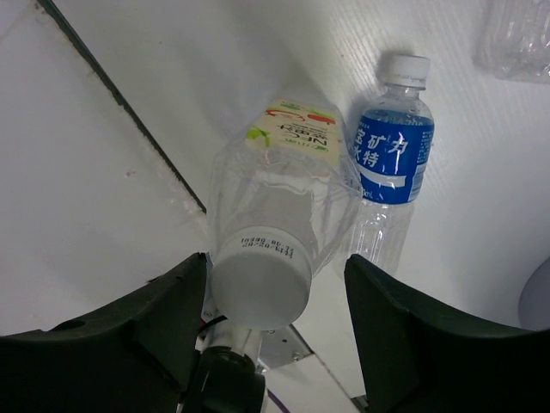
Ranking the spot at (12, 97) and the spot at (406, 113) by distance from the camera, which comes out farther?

the spot at (12, 97)

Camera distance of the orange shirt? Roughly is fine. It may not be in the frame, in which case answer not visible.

not visible

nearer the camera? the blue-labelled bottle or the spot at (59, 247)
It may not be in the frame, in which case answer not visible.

the blue-labelled bottle

